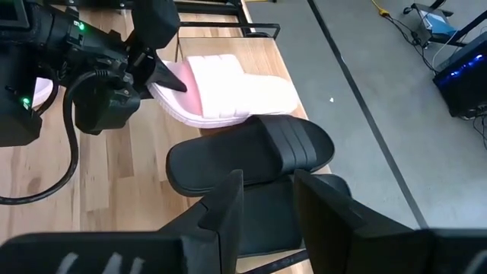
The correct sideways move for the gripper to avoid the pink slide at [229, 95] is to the right.
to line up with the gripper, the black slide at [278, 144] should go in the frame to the left.
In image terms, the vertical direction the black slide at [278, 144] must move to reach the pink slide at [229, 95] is up.
